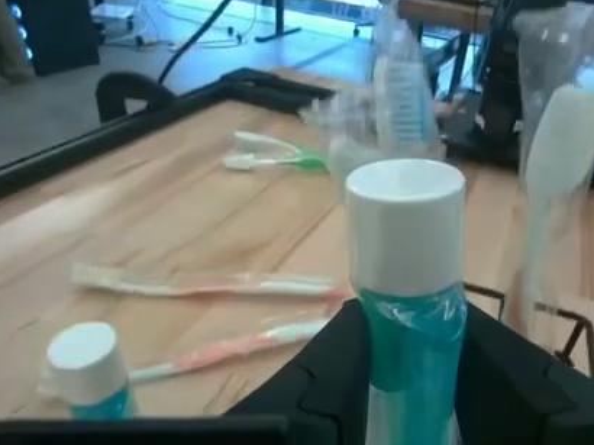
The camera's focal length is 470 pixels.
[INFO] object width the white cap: 2.2 cm
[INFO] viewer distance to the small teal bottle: 15.7 cm
